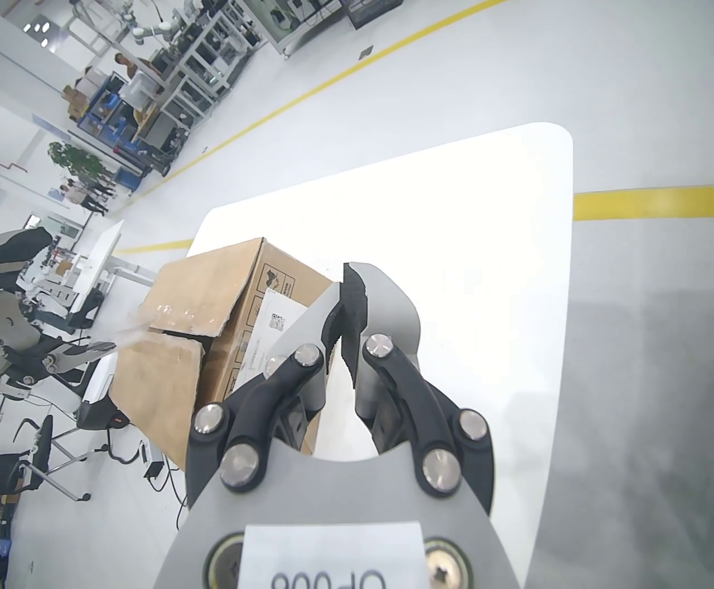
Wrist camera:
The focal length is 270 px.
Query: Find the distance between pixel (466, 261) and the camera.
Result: 0.32 m
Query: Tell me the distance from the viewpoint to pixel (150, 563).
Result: 1.29 m
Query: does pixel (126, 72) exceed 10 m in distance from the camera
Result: no
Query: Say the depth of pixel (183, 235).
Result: 2.79 m
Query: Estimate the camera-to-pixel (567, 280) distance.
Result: 0.25 m
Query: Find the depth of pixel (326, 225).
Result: 0.50 m
